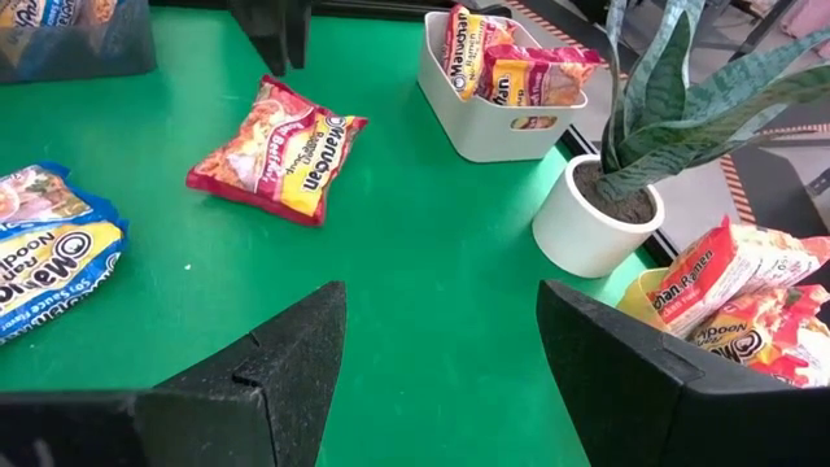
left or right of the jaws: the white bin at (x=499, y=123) Right, no doubt.
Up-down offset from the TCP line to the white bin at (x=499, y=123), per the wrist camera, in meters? A correction of 0.008 m up.
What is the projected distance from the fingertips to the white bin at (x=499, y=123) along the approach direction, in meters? Approx. 0.343 m.
